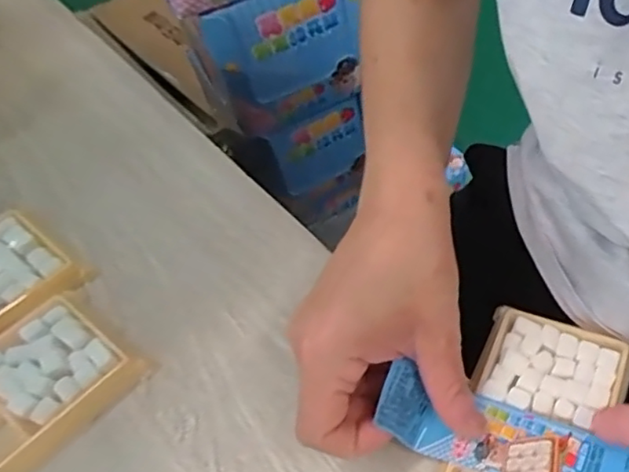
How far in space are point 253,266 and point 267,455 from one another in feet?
0.40

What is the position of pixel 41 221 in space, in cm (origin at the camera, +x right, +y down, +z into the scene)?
(-16.1, -0.6, 41.9)

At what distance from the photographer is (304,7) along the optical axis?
0.56 m

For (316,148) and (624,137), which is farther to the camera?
(316,148)

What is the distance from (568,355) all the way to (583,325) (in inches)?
0.85

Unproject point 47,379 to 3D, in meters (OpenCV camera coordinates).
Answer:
(-0.133, 0.077, 0.345)

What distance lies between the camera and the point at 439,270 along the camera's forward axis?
10.25 inches

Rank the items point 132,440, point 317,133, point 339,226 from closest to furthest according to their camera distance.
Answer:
point 132,440
point 317,133
point 339,226

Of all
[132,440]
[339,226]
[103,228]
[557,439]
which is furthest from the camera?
[339,226]

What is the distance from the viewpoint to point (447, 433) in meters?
0.28

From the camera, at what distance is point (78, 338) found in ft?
1.18

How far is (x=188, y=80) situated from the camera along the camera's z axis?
47.40 inches

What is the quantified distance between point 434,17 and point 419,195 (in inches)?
5.04

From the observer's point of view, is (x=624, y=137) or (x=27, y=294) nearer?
(x=624, y=137)

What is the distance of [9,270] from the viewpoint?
0.40 m

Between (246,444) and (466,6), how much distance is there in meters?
0.28

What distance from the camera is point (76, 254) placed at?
0.41 metres

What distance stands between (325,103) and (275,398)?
38.7 centimetres

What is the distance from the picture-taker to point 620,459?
24.2 centimetres

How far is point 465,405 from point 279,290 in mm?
140

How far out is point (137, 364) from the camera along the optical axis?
34.2 cm

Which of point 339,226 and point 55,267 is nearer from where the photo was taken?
point 55,267

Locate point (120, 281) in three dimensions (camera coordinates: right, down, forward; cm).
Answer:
(-11.1, 2.9, 39.3)
